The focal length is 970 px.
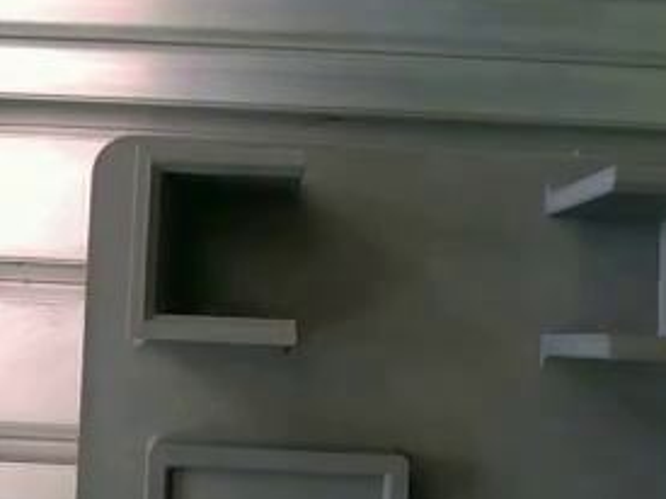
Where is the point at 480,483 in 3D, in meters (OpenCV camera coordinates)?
(0.034, 0.055, 0.228)

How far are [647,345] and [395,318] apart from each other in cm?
5.7

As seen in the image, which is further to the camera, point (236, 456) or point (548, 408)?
point (548, 408)

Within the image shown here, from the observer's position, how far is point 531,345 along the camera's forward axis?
0.232 m

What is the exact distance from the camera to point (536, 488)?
229mm

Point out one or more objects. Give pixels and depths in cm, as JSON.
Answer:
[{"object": "grey plastic tray", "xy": [519, 478], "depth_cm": 22.9}]

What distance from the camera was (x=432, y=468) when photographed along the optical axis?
227mm

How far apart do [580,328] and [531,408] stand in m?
0.022

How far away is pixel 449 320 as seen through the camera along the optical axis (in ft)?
0.754

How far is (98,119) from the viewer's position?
233 millimetres

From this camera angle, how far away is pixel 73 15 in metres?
0.233

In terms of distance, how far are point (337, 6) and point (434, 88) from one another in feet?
0.103

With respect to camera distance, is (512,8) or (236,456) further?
(512,8)

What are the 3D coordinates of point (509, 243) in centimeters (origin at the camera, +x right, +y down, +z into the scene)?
(4.1, -0.1, 23.3)

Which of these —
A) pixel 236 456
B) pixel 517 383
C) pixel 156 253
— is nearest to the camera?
pixel 156 253

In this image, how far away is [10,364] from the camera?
0.738ft

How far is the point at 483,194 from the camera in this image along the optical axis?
0.233 metres

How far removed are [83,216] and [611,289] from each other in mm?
127
